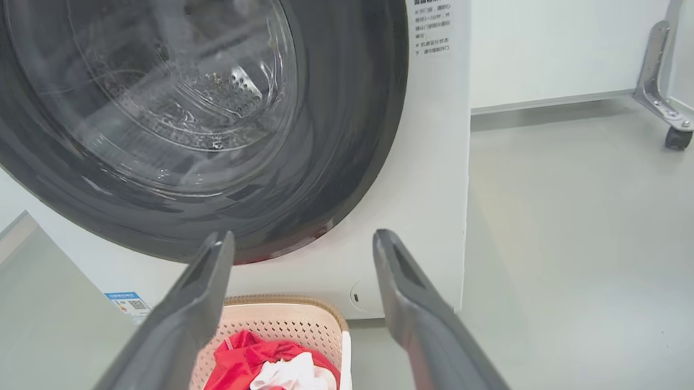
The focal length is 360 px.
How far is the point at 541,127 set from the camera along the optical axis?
1.022 metres

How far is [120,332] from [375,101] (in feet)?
2.224

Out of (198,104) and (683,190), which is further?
(683,190)

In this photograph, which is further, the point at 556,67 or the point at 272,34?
the point at 556,67

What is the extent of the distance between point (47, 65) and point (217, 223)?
24.5cm

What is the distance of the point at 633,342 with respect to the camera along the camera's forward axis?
0.489m

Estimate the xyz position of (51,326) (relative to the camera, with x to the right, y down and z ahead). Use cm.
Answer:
(-65.5, 28.9, 69.8)

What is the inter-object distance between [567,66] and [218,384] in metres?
1.007

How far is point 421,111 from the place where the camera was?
36.3 cm

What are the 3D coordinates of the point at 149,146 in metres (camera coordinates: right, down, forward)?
(-0.239, -0.060, 0.419)

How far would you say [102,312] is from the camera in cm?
70.8

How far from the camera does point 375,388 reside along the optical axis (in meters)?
0.492

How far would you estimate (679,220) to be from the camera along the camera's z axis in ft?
2.163

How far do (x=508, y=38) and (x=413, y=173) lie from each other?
0.667 meters

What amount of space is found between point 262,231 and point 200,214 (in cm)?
7.8

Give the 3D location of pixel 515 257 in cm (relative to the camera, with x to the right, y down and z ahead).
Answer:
(30.0, 11.3, 65.3)

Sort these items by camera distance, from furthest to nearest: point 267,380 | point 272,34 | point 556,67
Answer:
point 556,67, point 267,380, point 272,34

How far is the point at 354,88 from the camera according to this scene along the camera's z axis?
330 mm

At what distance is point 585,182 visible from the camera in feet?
2.602

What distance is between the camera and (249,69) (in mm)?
366

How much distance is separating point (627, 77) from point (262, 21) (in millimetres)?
963

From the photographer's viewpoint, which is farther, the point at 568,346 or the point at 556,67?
the point at 556,67

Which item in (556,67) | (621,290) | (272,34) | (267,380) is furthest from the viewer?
(556,67)
